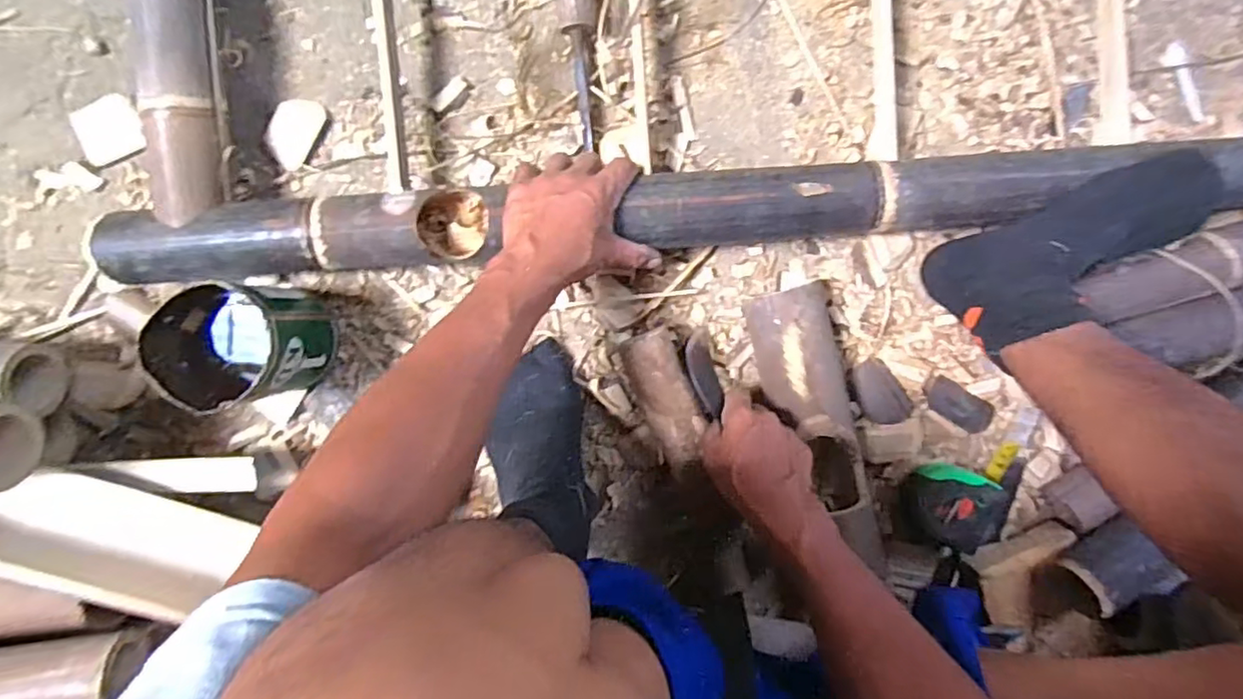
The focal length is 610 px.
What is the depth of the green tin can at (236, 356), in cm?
54.3
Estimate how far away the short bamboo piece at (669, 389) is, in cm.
59.5
